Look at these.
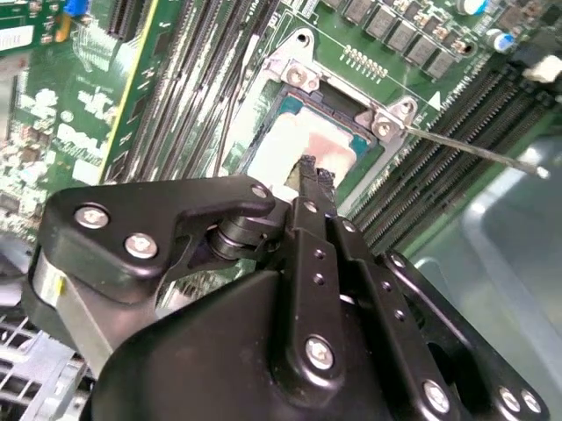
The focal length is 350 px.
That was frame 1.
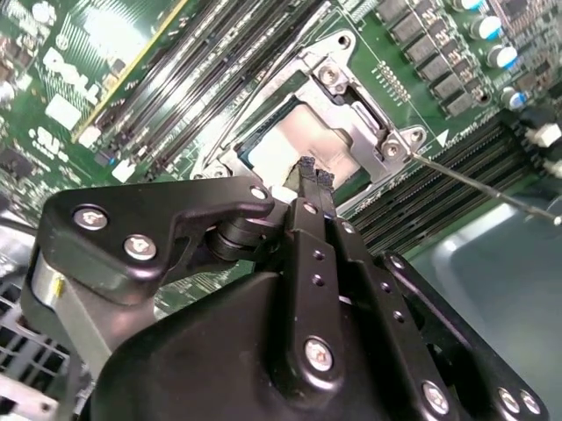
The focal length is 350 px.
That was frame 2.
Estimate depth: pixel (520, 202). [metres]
0.115 meters
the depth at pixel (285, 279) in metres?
0.083 meters
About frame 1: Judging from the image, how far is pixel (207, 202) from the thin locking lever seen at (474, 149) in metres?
0.091 meters
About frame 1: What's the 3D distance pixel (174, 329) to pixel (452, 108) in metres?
0.153 meters
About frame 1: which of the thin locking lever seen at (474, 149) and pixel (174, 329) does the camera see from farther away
the thin locking lever seen at (474, 149)
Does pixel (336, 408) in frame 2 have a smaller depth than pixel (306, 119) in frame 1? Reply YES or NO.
YES
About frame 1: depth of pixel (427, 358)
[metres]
0.073 meters
